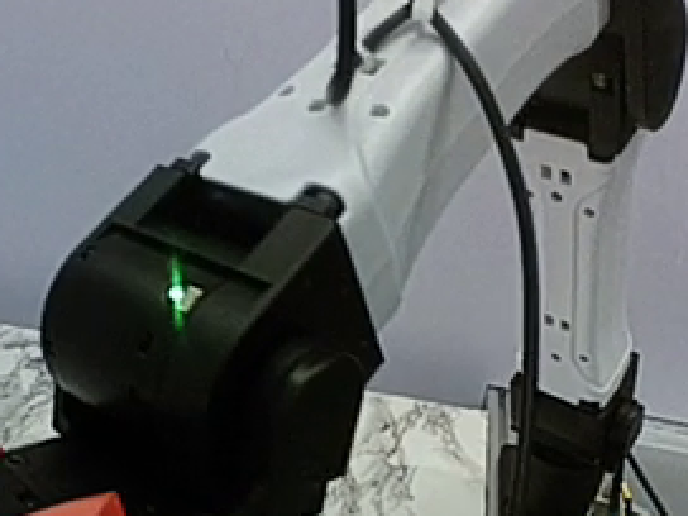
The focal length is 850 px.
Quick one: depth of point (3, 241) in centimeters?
84.9
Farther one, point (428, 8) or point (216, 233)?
point (428, 8)
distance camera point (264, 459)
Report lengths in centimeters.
20.0
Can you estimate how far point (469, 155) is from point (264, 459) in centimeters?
12.5
